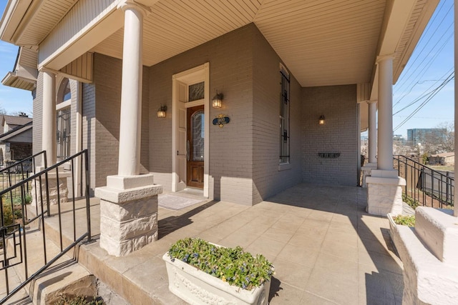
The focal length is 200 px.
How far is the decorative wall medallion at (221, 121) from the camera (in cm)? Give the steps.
Edge pixels: (212, 120), (230, 120)
Physical span ≈ 36.2 cm
Span in the image = 230 - 212 = 18 px
Depth = focal length × physical span / span in the image = 200 × 36.2 / 18 = 402.2 cm
